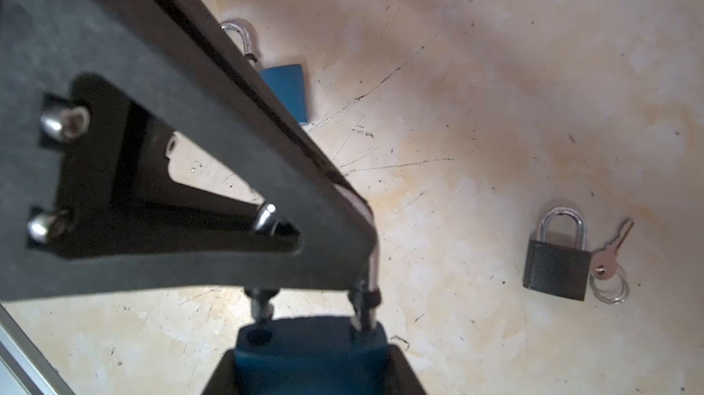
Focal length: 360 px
Which is closest to the camera between the key at (606, 258) and the blue padlock at (310, 365)?
Answer: The blue padlock
The small black padlock at (556, 271) — real length (cm)?
Answer: Roughly 5.0 centimetres
Please report the distance between the lens and the small black padlock at (556, 271). Report lengths in cm.
Answer: Roughly 21.2 centimetres
